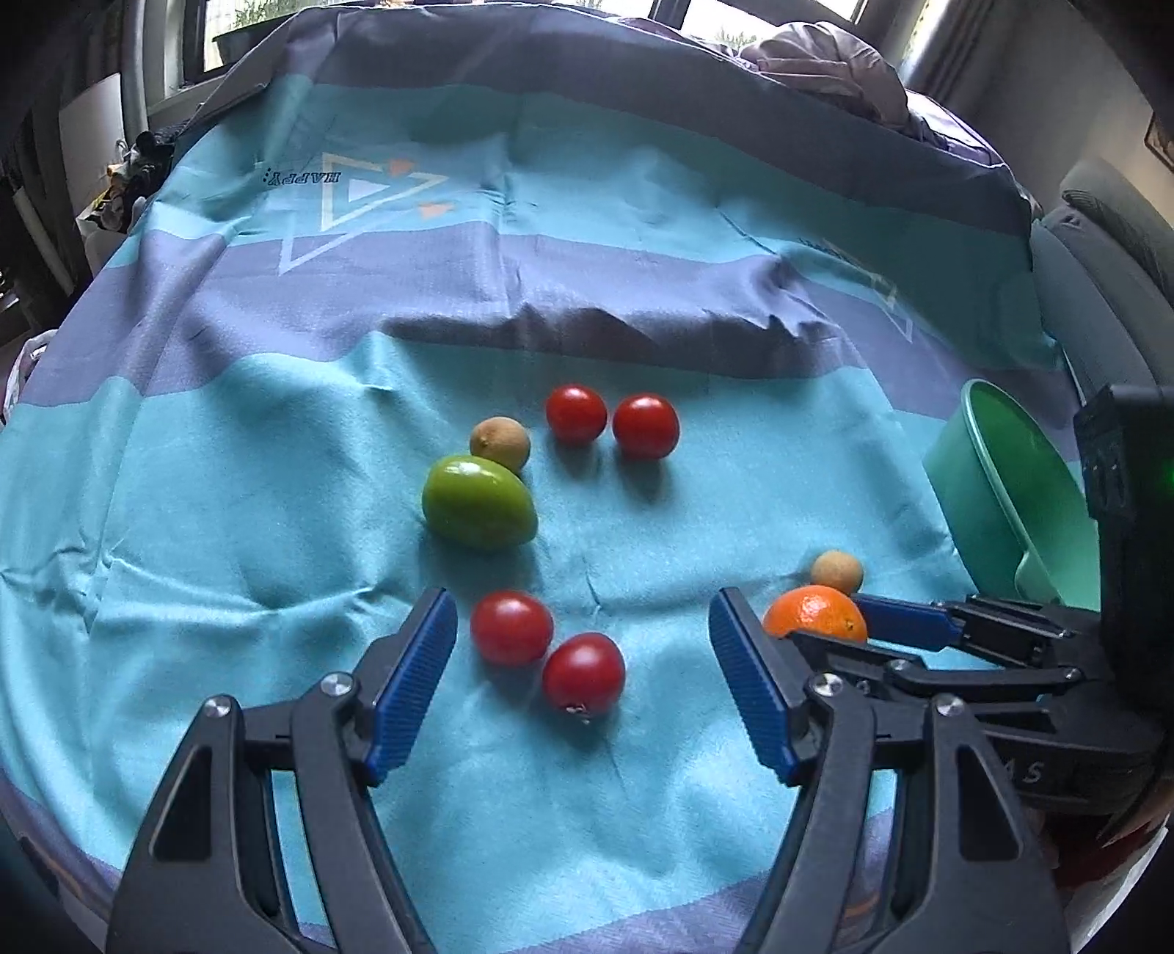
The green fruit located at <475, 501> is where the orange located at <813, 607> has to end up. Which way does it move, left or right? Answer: left
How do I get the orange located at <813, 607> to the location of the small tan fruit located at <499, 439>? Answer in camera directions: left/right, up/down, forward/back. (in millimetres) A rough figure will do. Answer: 121 to the left, then 65 up, then 31 forward
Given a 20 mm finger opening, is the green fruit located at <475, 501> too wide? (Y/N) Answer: Y
